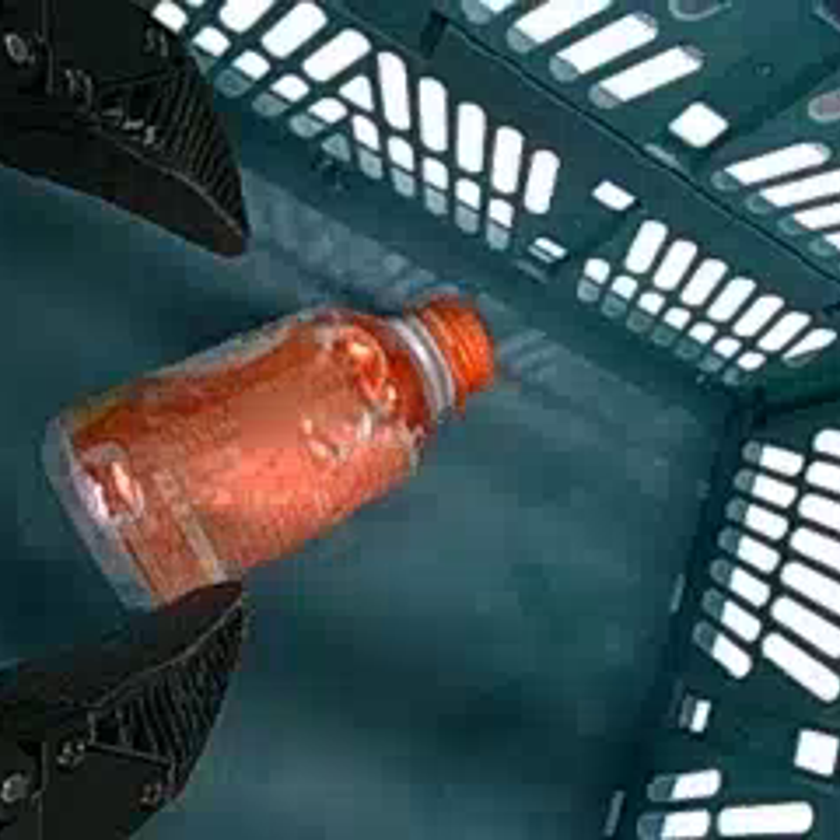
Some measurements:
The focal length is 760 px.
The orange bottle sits eight inches from the camera.
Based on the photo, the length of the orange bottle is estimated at five inches.
